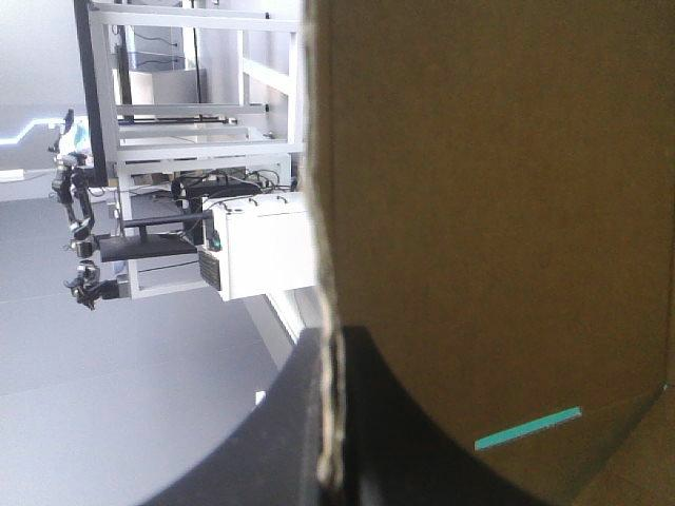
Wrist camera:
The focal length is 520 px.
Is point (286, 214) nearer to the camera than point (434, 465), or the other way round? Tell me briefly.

Point (434, 465), it seems.

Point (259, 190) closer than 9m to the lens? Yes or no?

Yes

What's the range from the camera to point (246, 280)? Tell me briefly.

The depth is 2.88m.

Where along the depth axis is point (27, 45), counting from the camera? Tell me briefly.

4.36m.

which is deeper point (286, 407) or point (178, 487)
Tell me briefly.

Point (286, 407) sits farther back.

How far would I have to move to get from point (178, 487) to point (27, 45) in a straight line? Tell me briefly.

About 5.20m, straight-line.

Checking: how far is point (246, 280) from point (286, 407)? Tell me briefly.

Straight line: 2.85m.

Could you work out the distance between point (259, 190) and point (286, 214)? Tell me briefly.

Straight line: 0.71m.

